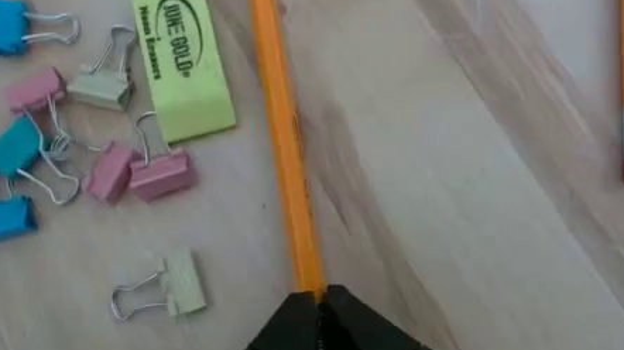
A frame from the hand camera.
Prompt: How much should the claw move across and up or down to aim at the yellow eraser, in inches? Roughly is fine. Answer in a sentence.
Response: Jog 1 in left and 2 in up.

